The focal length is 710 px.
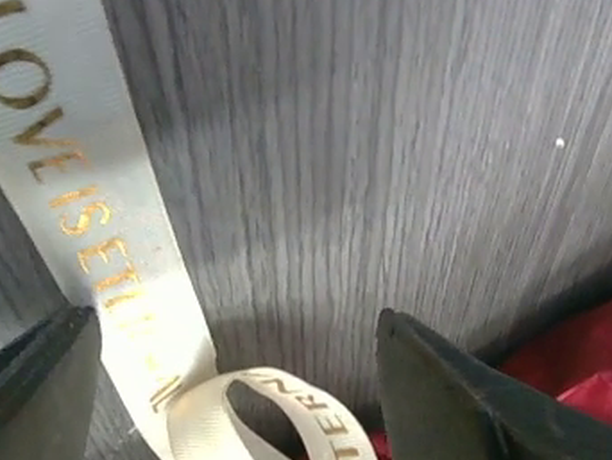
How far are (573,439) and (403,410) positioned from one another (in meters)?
0.05

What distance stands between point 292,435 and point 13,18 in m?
0.16

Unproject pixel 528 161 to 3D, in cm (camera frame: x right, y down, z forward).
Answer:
(5.6, -1.7, 18.2)

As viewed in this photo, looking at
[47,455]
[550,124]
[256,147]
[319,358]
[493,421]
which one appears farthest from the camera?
[319,358]

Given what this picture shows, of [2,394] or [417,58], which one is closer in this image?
[2,394]

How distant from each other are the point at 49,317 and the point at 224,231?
0.04 metres

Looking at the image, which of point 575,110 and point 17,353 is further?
point 575,110

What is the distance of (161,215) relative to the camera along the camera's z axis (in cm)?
13.8

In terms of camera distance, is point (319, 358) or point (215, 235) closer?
point (215, 235)

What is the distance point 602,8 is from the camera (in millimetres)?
155

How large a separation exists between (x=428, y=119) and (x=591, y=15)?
4.1 centimetres

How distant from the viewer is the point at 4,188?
4.59 inches

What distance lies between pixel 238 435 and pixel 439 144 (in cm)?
8.1

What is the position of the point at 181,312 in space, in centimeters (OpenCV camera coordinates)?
(-2.9, 1.9, 16.0)

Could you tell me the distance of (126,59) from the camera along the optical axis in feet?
0.36

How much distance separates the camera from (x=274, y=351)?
7.48 inches

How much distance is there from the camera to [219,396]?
0.17 m

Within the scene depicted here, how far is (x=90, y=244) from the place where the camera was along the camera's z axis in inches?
5.25

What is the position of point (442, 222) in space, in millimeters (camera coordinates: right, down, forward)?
(35, -2, 184)

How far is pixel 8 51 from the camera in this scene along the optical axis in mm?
101

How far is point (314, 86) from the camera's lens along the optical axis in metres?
0.13

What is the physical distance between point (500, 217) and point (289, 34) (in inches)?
3.76

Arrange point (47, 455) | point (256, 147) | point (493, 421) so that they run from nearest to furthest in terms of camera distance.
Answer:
point (493, 421) → point (47, 455) → point (256, 147)
